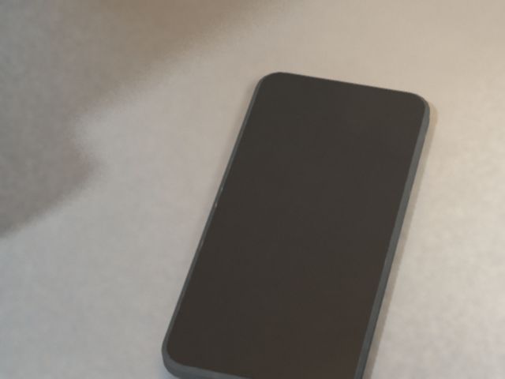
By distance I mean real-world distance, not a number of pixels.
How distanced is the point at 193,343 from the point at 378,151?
110 millimetres

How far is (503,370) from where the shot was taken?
1.730 feet

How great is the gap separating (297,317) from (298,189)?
0.058m

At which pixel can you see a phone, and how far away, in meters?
(300,234), 0.559 meters

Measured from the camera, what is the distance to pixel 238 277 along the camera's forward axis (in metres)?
0.548

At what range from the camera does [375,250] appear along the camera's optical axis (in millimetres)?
553

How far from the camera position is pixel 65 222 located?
1.899 ft

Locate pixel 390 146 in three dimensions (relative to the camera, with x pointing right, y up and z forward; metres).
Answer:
(0.054, 0.017, 0.584)

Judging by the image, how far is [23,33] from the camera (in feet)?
2.117

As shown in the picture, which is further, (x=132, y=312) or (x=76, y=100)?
(x=76, y=100)

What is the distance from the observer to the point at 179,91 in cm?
61.9

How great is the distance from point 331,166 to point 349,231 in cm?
3.2

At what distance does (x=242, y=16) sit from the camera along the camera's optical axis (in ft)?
2.118

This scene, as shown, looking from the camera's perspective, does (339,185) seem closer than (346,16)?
Yes

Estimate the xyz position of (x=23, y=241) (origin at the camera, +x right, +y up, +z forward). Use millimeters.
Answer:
(-87, -20, 574)

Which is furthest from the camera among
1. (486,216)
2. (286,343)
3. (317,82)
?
(317,82)

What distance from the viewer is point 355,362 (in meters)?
0.523

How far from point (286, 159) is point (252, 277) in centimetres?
5.7
